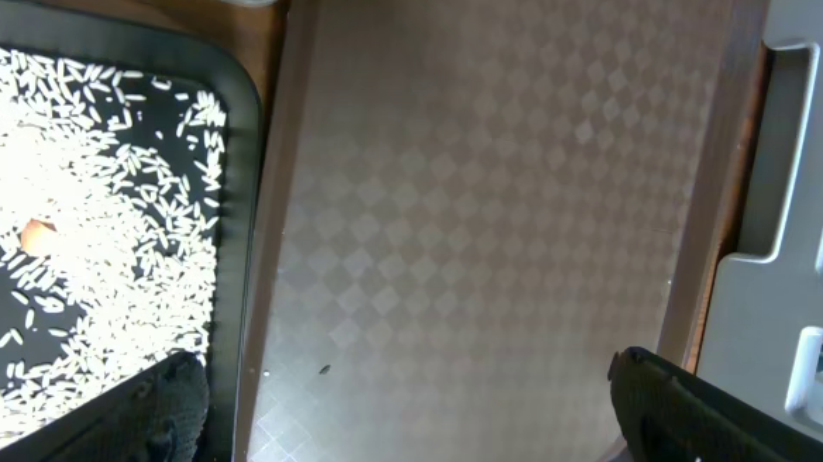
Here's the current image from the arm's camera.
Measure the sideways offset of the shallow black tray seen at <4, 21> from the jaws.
Left by 12.3 cm
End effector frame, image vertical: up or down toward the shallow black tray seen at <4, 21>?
Up
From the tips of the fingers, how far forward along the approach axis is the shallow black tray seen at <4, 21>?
8.1 cm
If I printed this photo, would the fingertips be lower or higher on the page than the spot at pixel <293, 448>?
Higher
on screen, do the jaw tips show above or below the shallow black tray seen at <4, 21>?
Below
